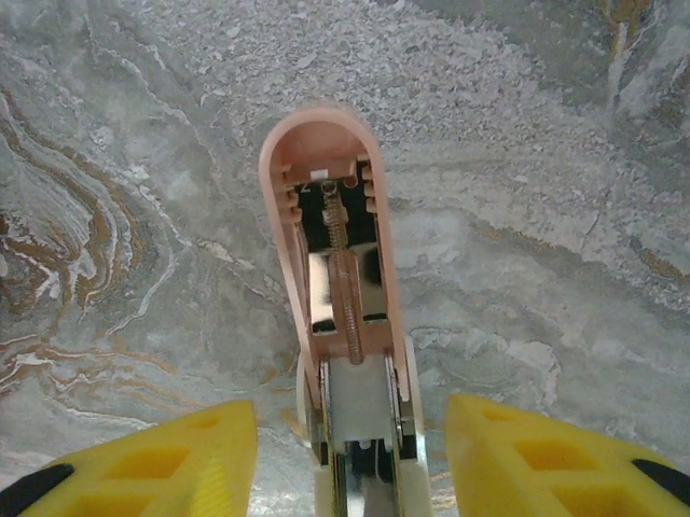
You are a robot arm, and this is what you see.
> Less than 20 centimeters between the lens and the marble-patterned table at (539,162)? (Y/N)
Y
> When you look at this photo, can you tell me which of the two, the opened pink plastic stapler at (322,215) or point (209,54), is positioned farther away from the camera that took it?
Point (209,54)
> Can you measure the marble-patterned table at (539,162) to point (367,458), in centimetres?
8.8 centimeters
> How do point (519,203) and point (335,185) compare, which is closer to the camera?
Point (335,185)
